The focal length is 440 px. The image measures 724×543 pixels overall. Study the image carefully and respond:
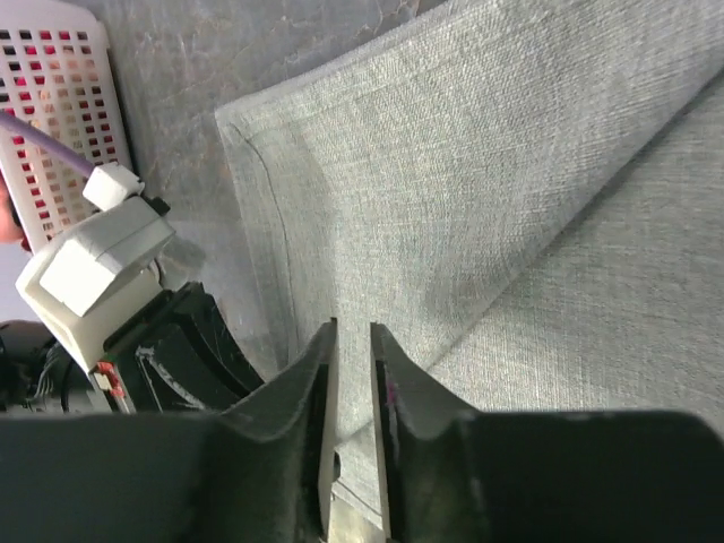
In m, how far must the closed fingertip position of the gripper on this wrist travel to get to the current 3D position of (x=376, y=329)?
0.014

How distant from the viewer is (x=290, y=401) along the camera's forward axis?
0.085 metres

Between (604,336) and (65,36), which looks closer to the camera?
(604,336)

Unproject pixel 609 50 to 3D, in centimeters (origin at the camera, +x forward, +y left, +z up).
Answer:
(10.5, -6.0, 5.3)

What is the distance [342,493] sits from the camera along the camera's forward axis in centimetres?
30.0

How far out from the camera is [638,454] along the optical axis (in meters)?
0.033

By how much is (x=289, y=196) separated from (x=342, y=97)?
0.064 m

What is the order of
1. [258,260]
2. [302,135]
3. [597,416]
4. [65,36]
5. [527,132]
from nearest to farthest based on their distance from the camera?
[597,416], [527,132], [302,135], [258,260], [65,36]

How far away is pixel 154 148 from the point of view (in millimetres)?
379

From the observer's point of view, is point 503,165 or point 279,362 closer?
point 503,165

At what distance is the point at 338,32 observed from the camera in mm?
170

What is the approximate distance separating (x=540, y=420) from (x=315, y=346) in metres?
0.090

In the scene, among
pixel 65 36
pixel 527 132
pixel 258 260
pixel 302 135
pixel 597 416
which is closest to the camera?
pixel 597 416

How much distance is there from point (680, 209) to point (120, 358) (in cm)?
20.6

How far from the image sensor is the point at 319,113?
18.0 cm

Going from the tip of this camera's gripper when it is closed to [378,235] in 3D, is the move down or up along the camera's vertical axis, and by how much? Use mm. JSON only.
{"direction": "up", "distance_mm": 36}

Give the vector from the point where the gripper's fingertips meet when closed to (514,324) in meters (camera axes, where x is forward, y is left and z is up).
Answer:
(0.001, -0.054, 0.003)

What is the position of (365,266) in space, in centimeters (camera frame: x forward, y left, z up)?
(20.2, -0.3, 0.3)

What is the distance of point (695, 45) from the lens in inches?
3.64

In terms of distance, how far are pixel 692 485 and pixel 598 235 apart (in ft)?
0.328

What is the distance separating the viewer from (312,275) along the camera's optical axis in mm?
236

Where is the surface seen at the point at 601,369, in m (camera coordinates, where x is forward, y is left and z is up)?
(0.131, -0.072, -0.029)

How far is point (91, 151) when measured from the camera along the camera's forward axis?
0.389 m

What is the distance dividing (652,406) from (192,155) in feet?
1.005

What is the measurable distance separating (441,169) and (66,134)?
35.9 cm

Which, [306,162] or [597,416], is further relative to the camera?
[306,162]

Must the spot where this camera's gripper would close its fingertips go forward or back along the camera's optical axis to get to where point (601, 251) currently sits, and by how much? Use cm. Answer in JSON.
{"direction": "back", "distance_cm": 2.8}
